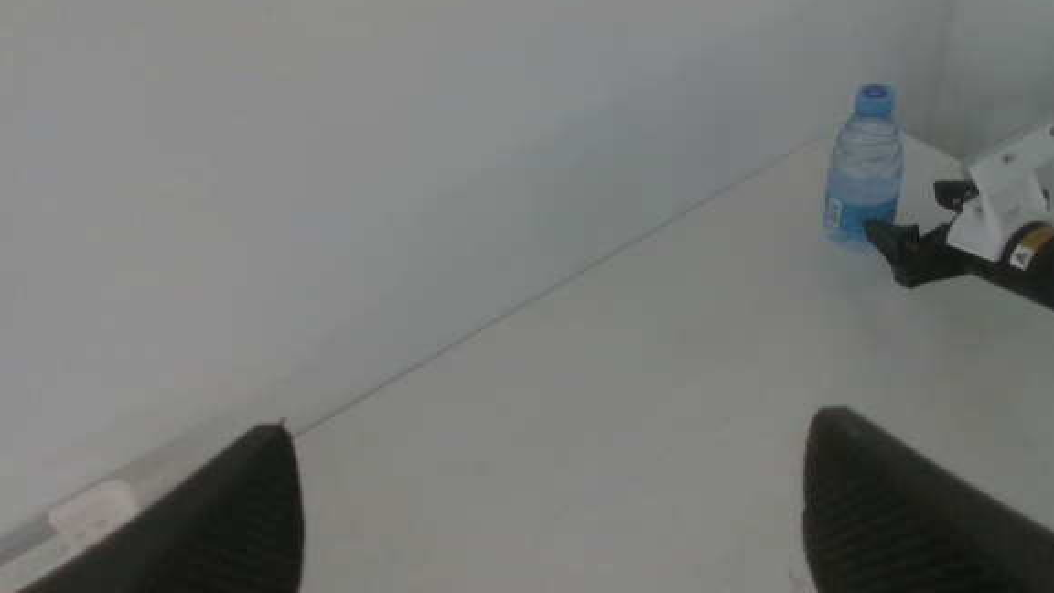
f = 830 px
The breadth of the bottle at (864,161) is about 63 mm.
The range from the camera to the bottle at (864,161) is 746 mm.
